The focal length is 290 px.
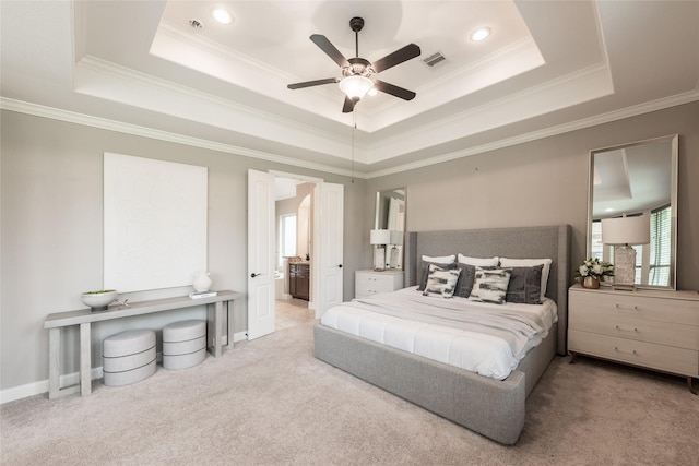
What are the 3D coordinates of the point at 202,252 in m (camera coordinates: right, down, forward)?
(-1.84, 0.25, 3.66)

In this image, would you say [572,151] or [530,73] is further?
[572,151]

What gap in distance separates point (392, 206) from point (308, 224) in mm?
2551

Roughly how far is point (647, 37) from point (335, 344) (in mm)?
3416

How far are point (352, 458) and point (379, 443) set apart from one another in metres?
0.22

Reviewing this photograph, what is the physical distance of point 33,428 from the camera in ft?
7.02

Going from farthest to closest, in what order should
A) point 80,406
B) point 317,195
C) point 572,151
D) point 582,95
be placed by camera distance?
1. point 317,195
2. point 572,151
3. point 582,95
4. point 80,406

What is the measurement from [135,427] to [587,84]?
4842 millimetres

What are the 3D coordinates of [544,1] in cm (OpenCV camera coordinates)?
(129, -154, 194)

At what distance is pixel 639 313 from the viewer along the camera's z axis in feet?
8.85

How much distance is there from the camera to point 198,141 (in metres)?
3.67

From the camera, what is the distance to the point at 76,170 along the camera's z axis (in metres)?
2.89

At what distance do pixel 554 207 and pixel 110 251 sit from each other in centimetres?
499

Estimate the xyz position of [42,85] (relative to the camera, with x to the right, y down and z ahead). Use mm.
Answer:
(-2495, -1196, 2373)

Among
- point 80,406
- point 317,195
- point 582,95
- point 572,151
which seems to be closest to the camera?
point 80,406

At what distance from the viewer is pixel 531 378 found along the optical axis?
8.02ft

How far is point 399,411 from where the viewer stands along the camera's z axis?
2279 millimetres

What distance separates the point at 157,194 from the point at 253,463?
2.88m

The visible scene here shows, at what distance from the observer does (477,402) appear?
198 cm

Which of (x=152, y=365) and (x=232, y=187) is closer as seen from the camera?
(x=152, y=365)

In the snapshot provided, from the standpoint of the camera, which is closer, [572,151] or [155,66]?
[155,66]

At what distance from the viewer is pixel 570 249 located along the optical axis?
11.1 feet

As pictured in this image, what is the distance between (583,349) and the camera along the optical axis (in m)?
2.99
